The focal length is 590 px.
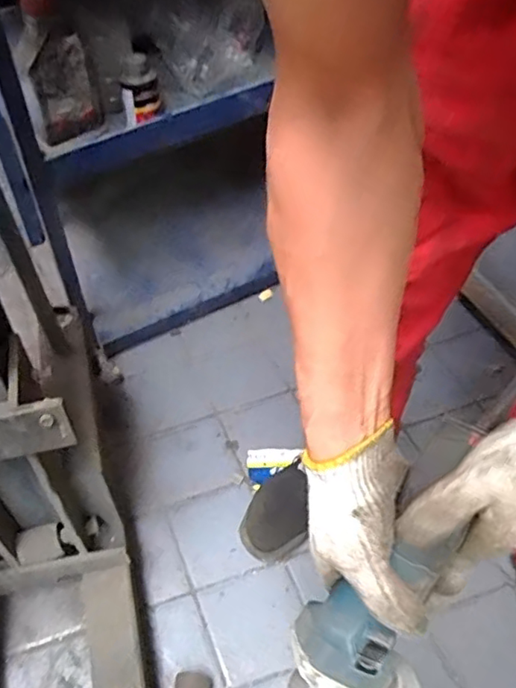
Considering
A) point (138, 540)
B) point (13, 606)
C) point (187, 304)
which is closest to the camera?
point (13, 606)

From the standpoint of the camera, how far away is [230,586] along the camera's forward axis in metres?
0.901

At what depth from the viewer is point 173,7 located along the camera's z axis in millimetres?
1148

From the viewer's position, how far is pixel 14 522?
0.775 metres

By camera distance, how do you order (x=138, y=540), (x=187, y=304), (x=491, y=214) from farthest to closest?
(x=187, y=304), (x=138, y=540), (x=491, y=214)

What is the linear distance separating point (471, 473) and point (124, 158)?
779 mm

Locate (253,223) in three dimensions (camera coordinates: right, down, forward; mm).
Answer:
(-17, -261, 1338)

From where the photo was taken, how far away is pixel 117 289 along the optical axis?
124.6 cm

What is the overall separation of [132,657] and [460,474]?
0.564 meters

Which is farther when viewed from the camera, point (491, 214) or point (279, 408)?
point (279, 408)

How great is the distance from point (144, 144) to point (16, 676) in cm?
85.5

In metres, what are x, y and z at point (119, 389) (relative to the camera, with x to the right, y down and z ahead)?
(-0.278, 0.091, 1.145)

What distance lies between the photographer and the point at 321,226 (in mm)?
384

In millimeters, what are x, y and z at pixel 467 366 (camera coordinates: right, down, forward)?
(411, 50, 1238)

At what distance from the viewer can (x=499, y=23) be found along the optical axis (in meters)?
0.489

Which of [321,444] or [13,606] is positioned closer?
[321,444]

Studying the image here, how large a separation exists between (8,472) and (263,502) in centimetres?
43.4

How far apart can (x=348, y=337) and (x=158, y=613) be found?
656mm

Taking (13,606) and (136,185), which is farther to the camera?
(136,185)

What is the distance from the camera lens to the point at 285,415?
1.113 metres

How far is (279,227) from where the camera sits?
39.9 cm

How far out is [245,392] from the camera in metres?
1.159

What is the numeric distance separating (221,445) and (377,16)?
2.770 ft
